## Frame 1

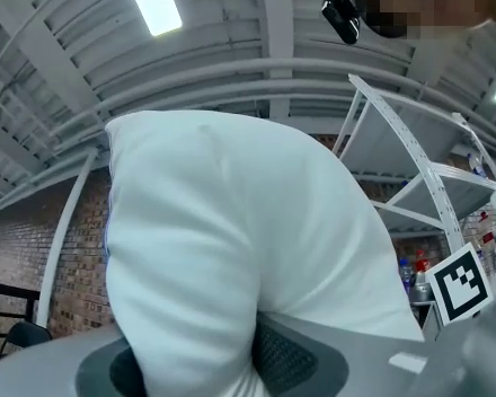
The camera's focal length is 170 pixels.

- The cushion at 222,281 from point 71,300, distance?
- 1.639 meters.
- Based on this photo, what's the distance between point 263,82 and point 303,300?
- 1.557 meters.
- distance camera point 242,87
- 1.299 meters.
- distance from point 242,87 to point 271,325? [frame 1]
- 1.555 meters.
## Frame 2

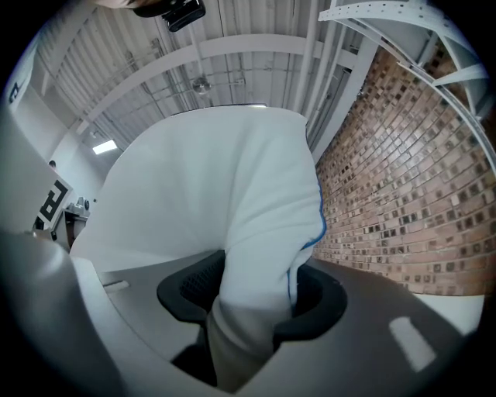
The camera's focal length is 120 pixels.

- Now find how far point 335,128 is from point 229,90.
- 1.537 meters.
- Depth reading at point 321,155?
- 1.598 meters.
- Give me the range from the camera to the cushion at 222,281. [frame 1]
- 0.072 meters.
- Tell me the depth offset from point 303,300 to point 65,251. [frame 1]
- 0.844 meters.
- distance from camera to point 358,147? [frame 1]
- 0.963 meters.
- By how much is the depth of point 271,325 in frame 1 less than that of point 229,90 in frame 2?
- 1.250 meters.
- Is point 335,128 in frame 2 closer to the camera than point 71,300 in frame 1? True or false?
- False.
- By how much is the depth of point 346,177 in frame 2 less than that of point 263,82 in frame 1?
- 0.252 meters.
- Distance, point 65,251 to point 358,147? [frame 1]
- 2.422 meters.
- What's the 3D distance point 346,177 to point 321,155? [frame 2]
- 0.703 meters.
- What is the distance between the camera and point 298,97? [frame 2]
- 1.039 meters.
